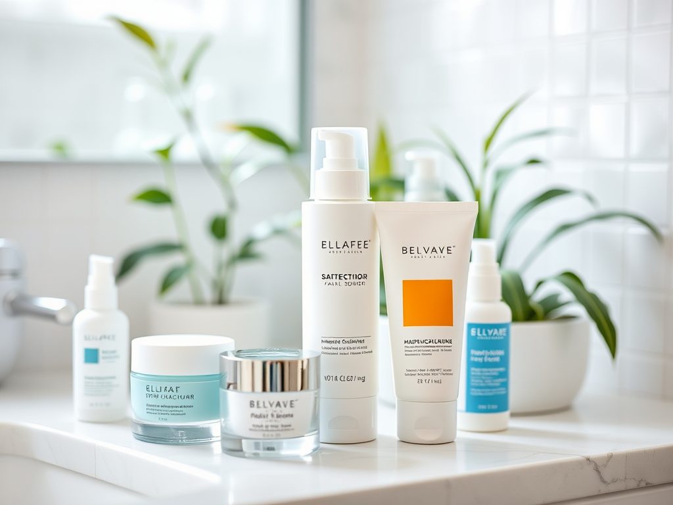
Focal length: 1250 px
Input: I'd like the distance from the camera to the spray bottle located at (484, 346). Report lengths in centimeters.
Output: about 80.3cm
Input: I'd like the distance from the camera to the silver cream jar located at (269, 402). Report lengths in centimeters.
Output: about 71.7cm
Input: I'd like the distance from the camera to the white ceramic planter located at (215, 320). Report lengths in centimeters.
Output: about 105.4cm
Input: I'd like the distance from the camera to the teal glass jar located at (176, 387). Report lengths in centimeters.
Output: about 75.6cm
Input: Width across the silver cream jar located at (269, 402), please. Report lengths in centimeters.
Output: about 5.7cm
